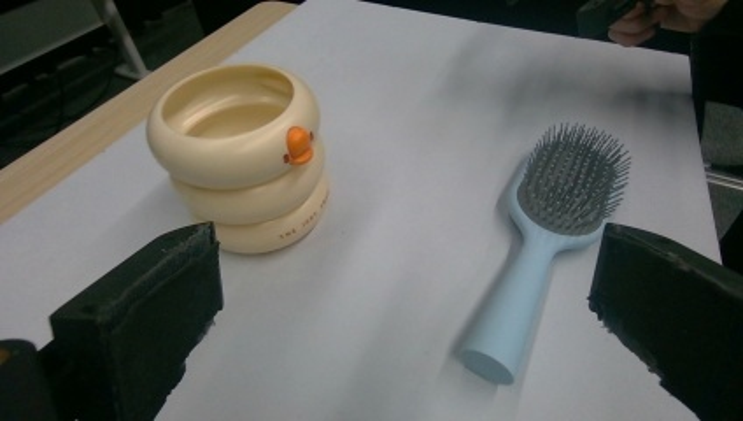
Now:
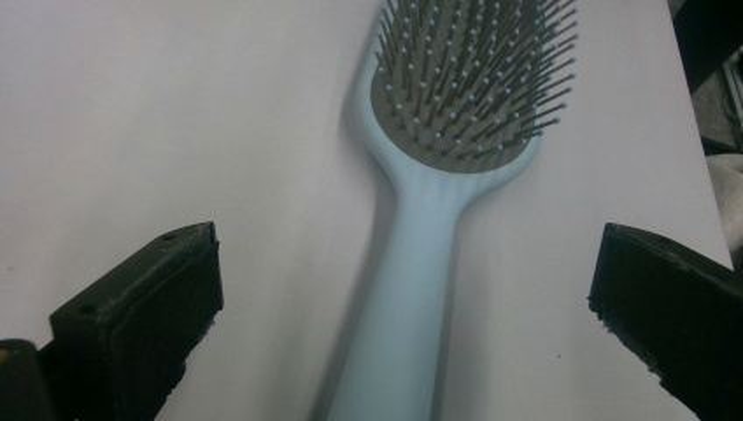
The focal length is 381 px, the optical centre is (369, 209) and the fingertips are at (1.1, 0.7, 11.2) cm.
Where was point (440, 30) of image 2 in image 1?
[556, 169]
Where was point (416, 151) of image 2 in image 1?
[536, 220]
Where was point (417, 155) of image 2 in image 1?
[537, 221]
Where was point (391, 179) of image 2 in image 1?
[522, 231]
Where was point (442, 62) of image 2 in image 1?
[556, 181]
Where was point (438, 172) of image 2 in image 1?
[547, 231]
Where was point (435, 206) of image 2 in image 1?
[541, 248]
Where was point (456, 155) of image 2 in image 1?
[557, 224]
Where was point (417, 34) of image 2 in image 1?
[545, 169]
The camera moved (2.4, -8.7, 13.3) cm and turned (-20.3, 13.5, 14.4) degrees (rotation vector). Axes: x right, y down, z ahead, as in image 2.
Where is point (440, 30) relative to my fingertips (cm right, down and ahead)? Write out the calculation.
Match in image 1: (556, 169)
Lens distortion: small
With the camera's turn undone = (556, 169) rotated by (20.3, -13.5, -14.4) degrees = (437, -7)
Disparity in y = -7 - 30 = -37 px
Pixels from centre = -7 - 209 = -216 px
Depth = (focal length * move down - pixels from centre * move ahead) / disparity = (381 * (-8.7) - (-216) * 13.3) / (-37) = (-3314.7 - (-2872.8)) / (-37) = -441.9 / (-37) = 11.9 cm
Right of the camera = (x - centre x) * depth / focal length = (440 - 369) * 11.9 / 381 = 2.2 cm
Down from the camera = (y - centre y) * depth / focal length = (30 - 209) * 11.9 / 381 = -5.6 cm
Offset = (right, down, depth) - fingertips = (2.2, -5.6, 11.9) - (1.1, 0.7, 11.2) = (1.1, -6.3, 0.7) cm
Between the fingers? no
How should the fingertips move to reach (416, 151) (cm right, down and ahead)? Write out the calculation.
Match in image 1: (536, 220)
Lens distortion: small
With the camera's turn undone = (536, 220) rotated by (20.3, -13.5, -14.4) degrees = (426, 54)
Disparity in y = 54 - 151 = -97 px
Pixels from centre = 54 - 209 = -155 px
Depth = (focal length * move down - pixels from centre * move ahead) / disparity = (381 * (-8.7) - (-155) * 13.3) / (-97) = (-3314.7 - (-2061.5)) / (-97) = -1253.2 / (-97) = 12.9 cm
Right of the camera = (x - centre x) * depth / focal length = (416 - 369) * 12.9 / 381 = 1.6 cm
Down from the camera = (y - centre y) * depth / focal length = (151 - 209) * 12.9 / 381 = -2.0 cm
Offset = (right, down, depth) - fingertips = (1.6, -2.0, 12.9) - (1.1, 0.7, 11.2) = (0.5, -2.7, 1.7) cm
Between the fingers? no
